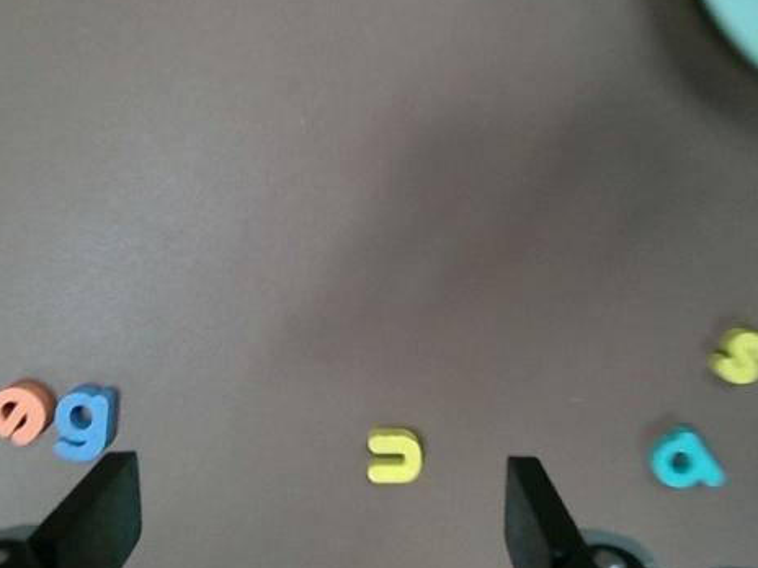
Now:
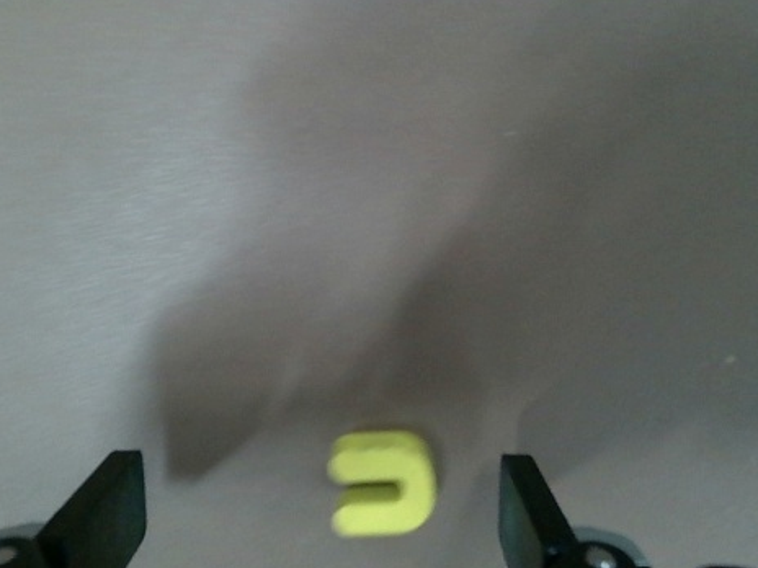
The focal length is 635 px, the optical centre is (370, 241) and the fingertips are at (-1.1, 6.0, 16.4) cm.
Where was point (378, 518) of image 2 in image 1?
[392, 473]
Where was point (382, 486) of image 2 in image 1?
[396, 457]
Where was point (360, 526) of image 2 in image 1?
[382, 477]
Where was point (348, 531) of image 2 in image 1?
[376, 480]
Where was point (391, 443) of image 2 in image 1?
[400, 434]
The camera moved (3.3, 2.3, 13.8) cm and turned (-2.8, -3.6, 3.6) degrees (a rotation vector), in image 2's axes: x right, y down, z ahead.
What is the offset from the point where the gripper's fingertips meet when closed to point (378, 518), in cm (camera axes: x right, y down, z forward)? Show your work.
In image 1: (392, 473)
Lens distortion: small
With the camera's turn undone = (392, 473) rotated by (2.8, 3.6, -3.6) degrees = (445, 436)
Parallax in y = 436 - 518 = -82 px
Pixels from centre = 436 - 241 = 195 px
Depth = (focal length × move down - pixels from centre × move ahead) / parallax = (635 × 2.3 - 195 × 13.8) / (-82) = (1460.5 - 2691) / (-82) = -1230.5 / (-82) = 15.0 cm
Right of the camera = (x - centre x) × depth / focal length = (378 - 370) × 15.0 / 635 = 0.2 cm
Down from the camera = (y - centre y) × depth / focal length = (518 - 241) × 15.0 / 635 = 6.5 cm
Offset = (right, down, depth) - fingertips = (0.2, 6.5, 15.0) - (-1.1, 6.0, 16.4) = (1.3, 0.5, -1.4) cm
If I closed now, would that point be between the fingertips? yes
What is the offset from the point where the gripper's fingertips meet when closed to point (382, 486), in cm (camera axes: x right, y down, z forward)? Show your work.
In image 1: (396, 457)
Lens distortion: small
With the camera's turn undone = (396, 457) rotated by (2.8, 3.6, -3.6) degrees = (448, 421)
Parallax in x = 448 - 382 = 66 px
Pixels from centre = 448 - 370 = 78 px
Depth = (focal length × move right - pixels from centre × move ahead) / parallax = (635 × 3.3 - 78 × 13.8) / 66 = (2095.5 - 1076.4) / 66 = 1019.1 / 66 = 15.4 cm
Right of the camera = (x - centre x) × depth / focal length = (382 - 370) × 15.4 / 635 = 0.3 cm
Down from the camera = (y - centre y) × depth / focal length = (486 - 241) × 15.4 / 635 = 5.9 cm
Offset = (right, down, depth) - fingertips = (0.3, 5.9, 15.4) - (-1.1, 6.0, 16.4) = (1.4, -0.1, -1.0) cm
If I closed now, would that point be between the fingertips? yes
